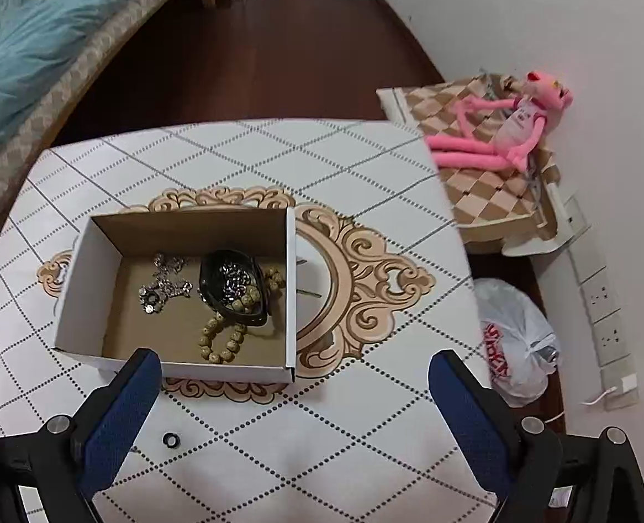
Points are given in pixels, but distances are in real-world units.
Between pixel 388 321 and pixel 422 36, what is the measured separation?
147.6 centimetres

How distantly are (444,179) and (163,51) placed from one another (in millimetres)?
1516

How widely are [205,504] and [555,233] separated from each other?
0.76 metres

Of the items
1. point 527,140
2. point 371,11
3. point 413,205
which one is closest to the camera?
point 413,205

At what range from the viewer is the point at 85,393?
23.2cm

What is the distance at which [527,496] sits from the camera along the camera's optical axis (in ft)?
0.15

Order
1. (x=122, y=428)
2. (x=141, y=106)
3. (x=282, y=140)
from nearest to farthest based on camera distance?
(x=122, y=428)
(x=282, y=140)
(x=141, y=106)

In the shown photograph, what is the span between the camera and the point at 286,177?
356 mm

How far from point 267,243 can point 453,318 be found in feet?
0.58

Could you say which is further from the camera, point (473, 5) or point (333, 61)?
point (333, 61)

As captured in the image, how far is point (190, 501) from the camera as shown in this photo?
0.20 meters

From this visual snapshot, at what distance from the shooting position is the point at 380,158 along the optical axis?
37.8 centimetres

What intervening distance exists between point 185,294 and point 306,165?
18.9cm

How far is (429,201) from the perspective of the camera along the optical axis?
35.1 centimetres

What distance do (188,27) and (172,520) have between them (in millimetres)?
2105

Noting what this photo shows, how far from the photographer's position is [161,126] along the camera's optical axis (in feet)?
3.42

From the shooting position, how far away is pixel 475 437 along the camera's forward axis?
0.08 m

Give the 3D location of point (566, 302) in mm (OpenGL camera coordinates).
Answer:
(544, -91, -607)

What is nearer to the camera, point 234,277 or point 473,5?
point 234,277

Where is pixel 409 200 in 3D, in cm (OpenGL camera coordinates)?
(9.4, 6.5, -35.0)

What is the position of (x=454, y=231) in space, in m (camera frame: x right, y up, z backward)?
(0.138, 0.030, -0.334)

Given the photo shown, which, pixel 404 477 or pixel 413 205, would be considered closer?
pixel 404 477

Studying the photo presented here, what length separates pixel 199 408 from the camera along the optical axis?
240mm
